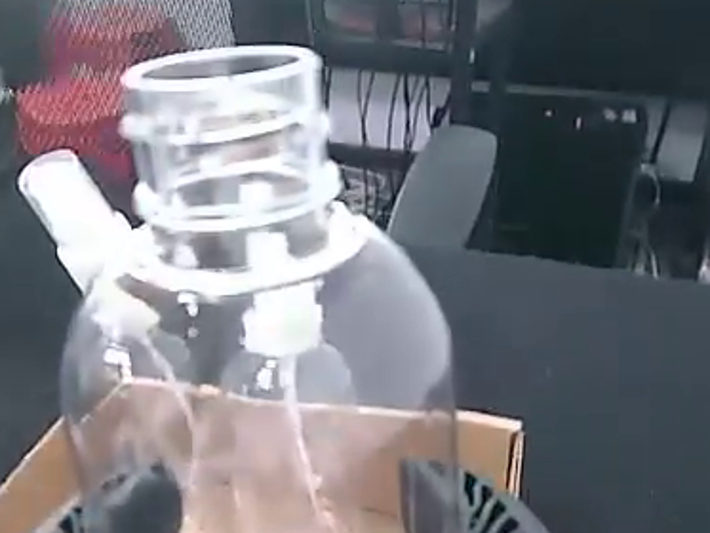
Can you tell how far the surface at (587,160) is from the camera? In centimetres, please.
166.5cm
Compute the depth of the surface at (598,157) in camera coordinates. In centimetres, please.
165.3cm
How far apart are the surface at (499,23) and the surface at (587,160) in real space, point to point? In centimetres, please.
40.0cm
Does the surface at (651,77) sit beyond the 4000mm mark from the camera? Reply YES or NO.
NO
